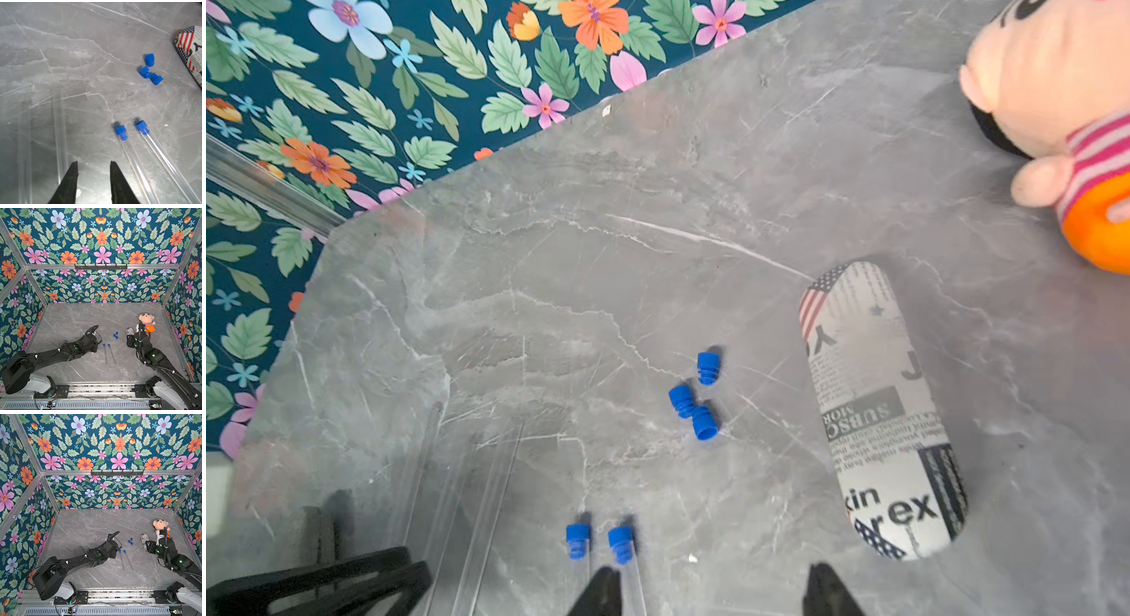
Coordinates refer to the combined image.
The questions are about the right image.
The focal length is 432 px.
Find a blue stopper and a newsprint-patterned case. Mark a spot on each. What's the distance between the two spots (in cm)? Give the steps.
Blue stopper: pixel (578, 540), depth: about 29.8 cm
Newsprint-patterned case: pixel (885, 407), depth: about 22.4 cm
Gap across the image: about 20.4 cm
Depth gap = 29.8 - 22.4 = 7.4 cm
Distance = sqrt(gap across the image^2 + depth gap^2) = sqrt(20.4^2 + 7.4^2) = 21.7 cm
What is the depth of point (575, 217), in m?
0.46
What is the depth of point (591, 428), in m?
0.34
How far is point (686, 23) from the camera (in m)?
0.48
